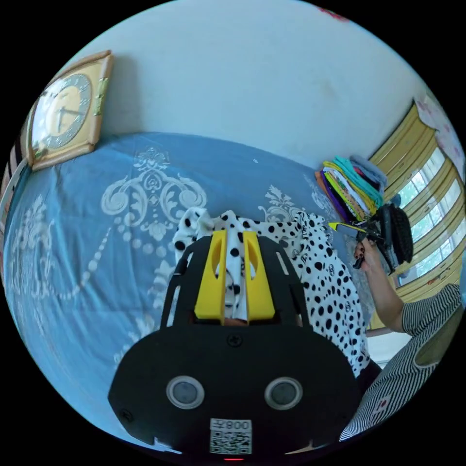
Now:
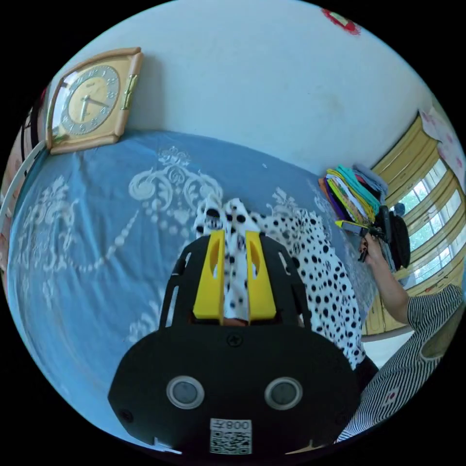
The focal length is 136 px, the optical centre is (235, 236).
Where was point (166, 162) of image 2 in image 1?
[142, 168]
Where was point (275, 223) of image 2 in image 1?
[270, 229]
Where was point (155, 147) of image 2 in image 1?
[132, 151]
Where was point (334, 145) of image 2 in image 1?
[330, 137]
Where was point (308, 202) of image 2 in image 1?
[305, 199]
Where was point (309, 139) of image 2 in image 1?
[303, 131]
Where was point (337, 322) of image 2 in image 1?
[341, 332]
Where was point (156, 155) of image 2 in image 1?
[131, 160]
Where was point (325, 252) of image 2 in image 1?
[330, 255]
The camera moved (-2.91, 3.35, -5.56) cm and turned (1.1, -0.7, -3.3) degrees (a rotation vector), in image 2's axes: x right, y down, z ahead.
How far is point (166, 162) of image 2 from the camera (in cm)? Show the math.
In image 1: (142, 168)
Lens distortion: too large to triangulate
Estimated depth: about 37.8 cm
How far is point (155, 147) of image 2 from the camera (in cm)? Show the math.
In image 1: (132, 151)
Lens distortion: too large to triangulate
Estimated depth: about 38.9 cm
